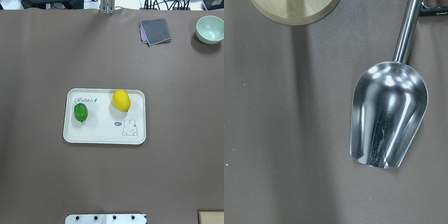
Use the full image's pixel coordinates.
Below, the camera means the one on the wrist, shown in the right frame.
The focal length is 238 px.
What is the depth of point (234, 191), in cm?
34.4
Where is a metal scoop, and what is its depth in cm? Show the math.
Position in the image: (387, 121)
Edge pixels: (380, 167), (400, 27)
Apparent span = sqrt((400 - 380)^2 + (167 - 27)^2) = 141 px
Physical span: about 18.8 cm
Depth = focal length * physical span / apparent span = 238 * 18.8 / 141 = 31.7 cm
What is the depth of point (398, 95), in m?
0.310
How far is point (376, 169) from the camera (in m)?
0.346
